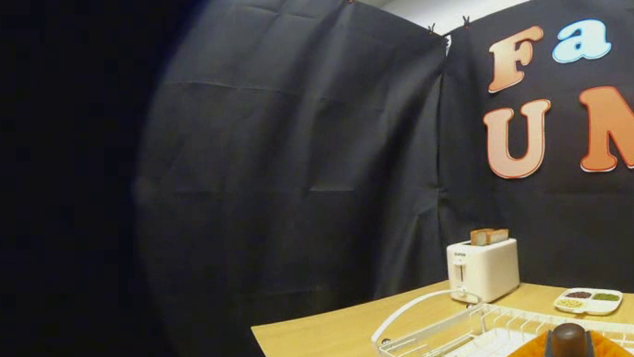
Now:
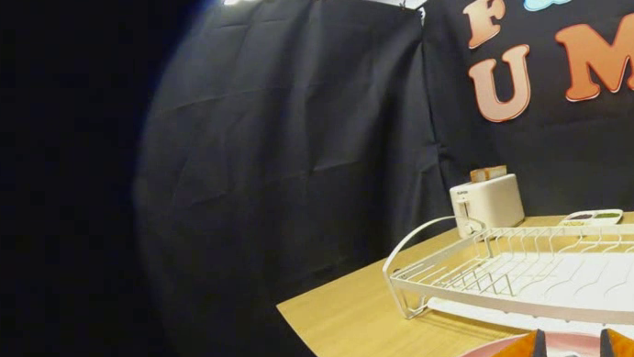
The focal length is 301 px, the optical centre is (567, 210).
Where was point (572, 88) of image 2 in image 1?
[589, 157]
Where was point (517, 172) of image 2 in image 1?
[518, 237]
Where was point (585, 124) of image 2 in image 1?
[596, 197]
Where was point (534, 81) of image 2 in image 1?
[550, 141]
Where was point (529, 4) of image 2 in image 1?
[558, 53]
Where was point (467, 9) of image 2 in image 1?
[493, 48]
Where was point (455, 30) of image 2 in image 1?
[477, 69]
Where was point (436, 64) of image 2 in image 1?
[452, 102]
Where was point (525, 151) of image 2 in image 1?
[529, 216]
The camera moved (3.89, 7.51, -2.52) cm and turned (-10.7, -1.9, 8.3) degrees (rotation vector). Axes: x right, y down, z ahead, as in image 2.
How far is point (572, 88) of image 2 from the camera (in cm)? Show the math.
In image 1: (589, 157)
Lens distortion: too large to triangulate
Depth ≈ 87.0 cm
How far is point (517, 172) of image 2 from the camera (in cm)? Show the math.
In image 1: (518, 237)
Lens distortion: too large to triangulate
Depth ≈ 103.5 cm
